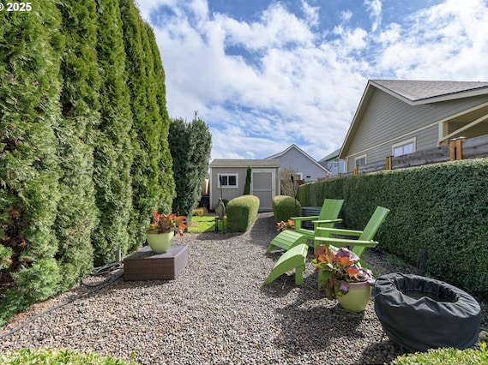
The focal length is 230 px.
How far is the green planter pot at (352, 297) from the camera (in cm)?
218.2
